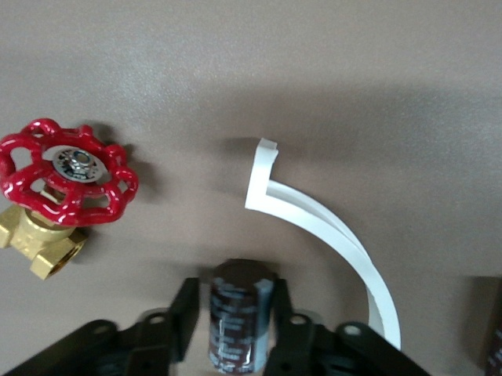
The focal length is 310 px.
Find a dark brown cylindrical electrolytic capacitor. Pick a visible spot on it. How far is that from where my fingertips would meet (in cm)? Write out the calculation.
Where the fingertips would meet: at (234, 306), depth ≈ 16.4 cm
Dark brown cylindrical electrolytic capacitor: at (239, 309), depth ≈ 13.2 cm
Ahead = object depth − fingertip depth = 13.2 − 16.4 = -3.2 cm
Right of the fingertips ≈ 0.4 cm
Down from the fingertips ≈ -1.1 cm
Straight-line distance = √(ahead² + right² + down²) = √((-3.2)² + 0.4² + (-1.1)²) = 3.4 cm
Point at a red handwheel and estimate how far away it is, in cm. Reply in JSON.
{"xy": [63, 177], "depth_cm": 11.2}
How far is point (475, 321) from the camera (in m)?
0.156
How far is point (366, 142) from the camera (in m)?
0.137
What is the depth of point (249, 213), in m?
0.150
